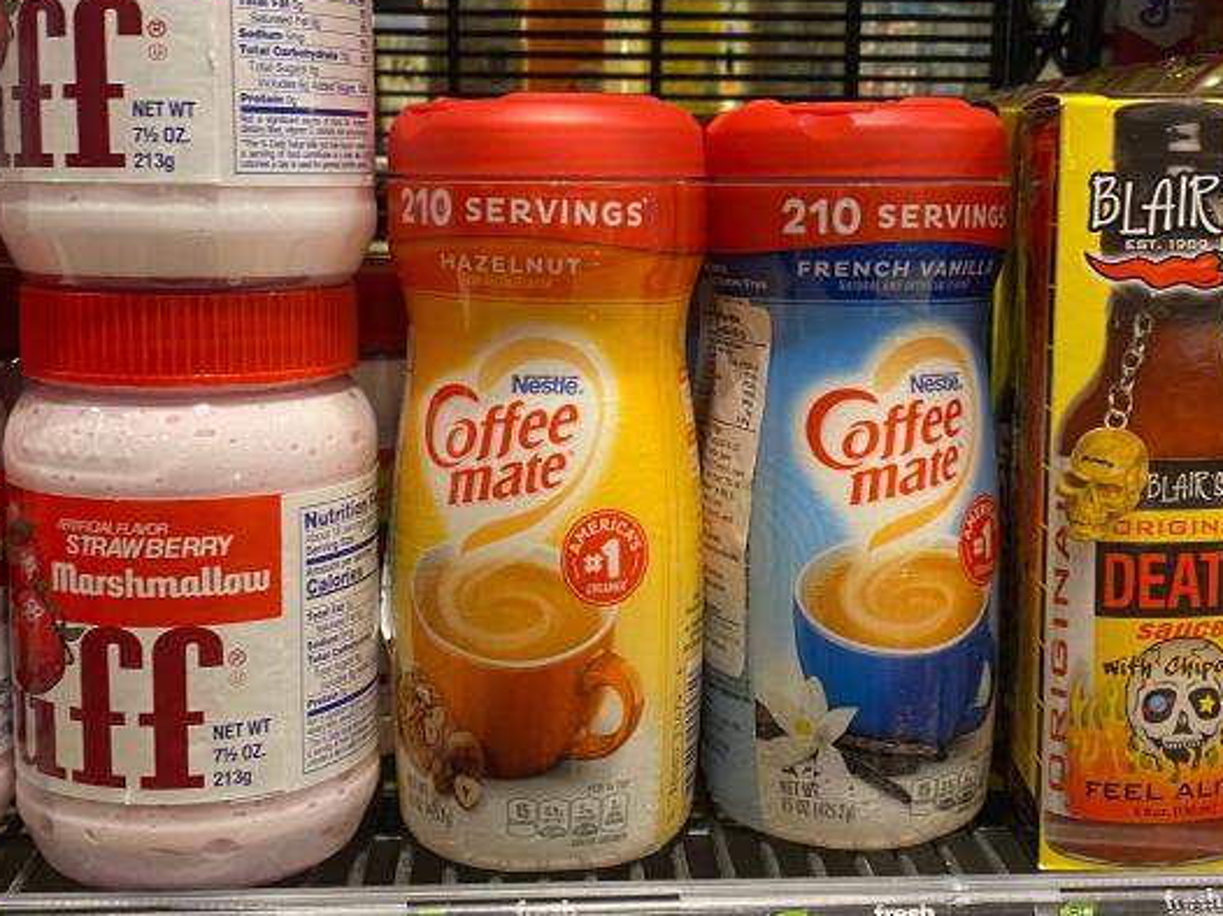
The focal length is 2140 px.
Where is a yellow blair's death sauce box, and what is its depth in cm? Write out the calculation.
Location: (1145, 470)
Endpoints: (1138, 861), (1152, 101)
Span in the image = √((1152 − 1138)² + (861 − 101)²) = 760 px
True span ≈ 18.3 cm
Distance from the camera = focal length × true span / span in the image = 2140 × 18.3 / 760 = 51.5 cm
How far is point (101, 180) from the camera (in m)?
0.489
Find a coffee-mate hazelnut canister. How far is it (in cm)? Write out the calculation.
Location: (549, 477)
Endpoints: (542, 868), (549, 94)
Span in the image = √((549 − 542)² + (868 − 94)²) = 774 px
True span ≈ 18.9 cm
Distance from the camera = focal length × true span / span in the image = 2140 × 18.9 / 774 = 52.3 cm
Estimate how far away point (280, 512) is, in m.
0.499
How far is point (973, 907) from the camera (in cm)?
50.1
